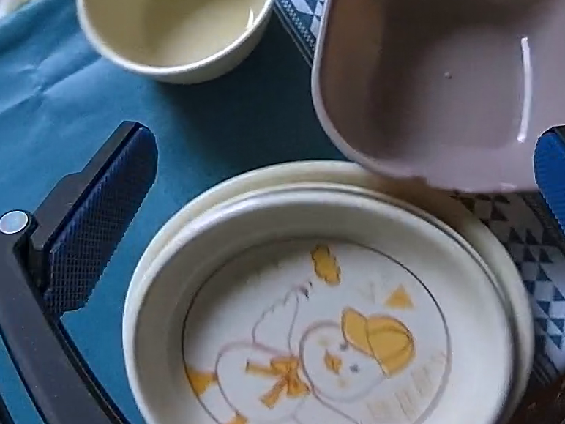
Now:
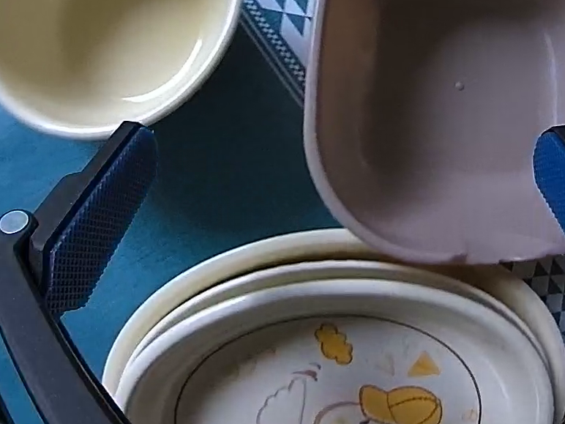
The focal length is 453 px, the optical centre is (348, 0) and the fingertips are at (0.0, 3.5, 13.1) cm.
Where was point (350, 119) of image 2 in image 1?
[357, 95]
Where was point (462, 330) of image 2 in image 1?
[436, 269]
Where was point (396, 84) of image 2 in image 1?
[396, 72]
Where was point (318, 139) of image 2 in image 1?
[325, 106]
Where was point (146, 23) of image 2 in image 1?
[206, 18]
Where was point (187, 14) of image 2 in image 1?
[236, 12]
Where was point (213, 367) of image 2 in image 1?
[224, 275]
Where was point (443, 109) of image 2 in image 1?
[434, 93]
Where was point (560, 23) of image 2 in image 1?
[533, 28]
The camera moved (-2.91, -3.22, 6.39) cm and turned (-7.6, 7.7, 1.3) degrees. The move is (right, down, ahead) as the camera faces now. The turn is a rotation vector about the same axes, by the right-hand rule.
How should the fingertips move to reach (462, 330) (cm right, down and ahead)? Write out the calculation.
Same point in image 1: (436, 269)
Lens distortion: too large to triangulate
Depth by eye ≈ 13.2 cm
Right of the camera ≈ 4.3 cm
Down from the camera ≈ 12.4 cm
Offset = (right, down, depth) − fingertips = (4.3, 12.4, 13.2) − (0.0, 3.5, 13.1) = (4.3, 8.9, 0.1) cm
Would closing now pinch that exact spot? no
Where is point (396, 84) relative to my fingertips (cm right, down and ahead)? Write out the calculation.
Same point in image 1: (396, 72)
Lens distortion: small
Corrected for the turn = (396, 72) rotated by (7.6, -7.7, -1.3) degrees = (336, 11)
Disparity in y = 11 − 84 = -73 px
Pixels from centre = 11 − 0 = 11 px
Depth = (focal length × move down − pixels from centre × move ahead) ÷ disparity = (453 × (-3.22) − 11 × 6.39) ÷ (-73) = (-1458.66 − 70.29) ÷ (-73) = -1528.95 ÷ (-73) = 20.9 cm
Right of the camera = (x − centre x) × depth ÷ focal length = (396 − 348) × 20.9 ÷ 453 = 2.2 cm
Down from the camera = (y − centre y) × depth ÷ focal length = (84 − 0) × 20.9 ÷ 453 = 3.9 cm
Offset = (right, down, depth) − fingertips = (2.2, 3.9, 20.9) − (0.0, 3.5, 13.1) = (2.2, 0.4, 7.8) cm
Would closing now pinch that exact spot? no
